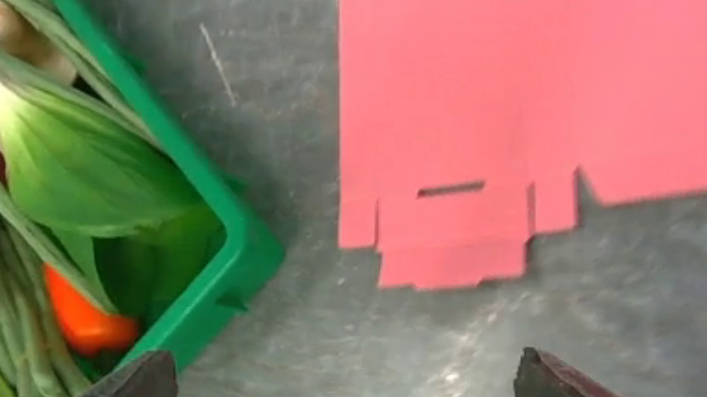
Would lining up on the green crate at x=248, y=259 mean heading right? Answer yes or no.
no
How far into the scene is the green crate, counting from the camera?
0.370 meters
